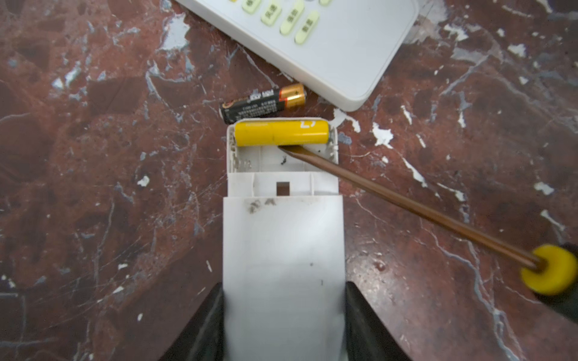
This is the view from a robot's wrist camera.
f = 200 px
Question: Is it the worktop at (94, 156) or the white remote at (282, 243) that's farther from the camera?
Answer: The worktop.

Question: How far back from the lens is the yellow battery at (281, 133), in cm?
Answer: Roughly 9.1cm.

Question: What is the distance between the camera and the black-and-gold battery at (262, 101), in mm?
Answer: Roughly 98mm.

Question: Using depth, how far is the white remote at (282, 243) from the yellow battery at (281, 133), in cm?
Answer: Roughly 4.5cm.

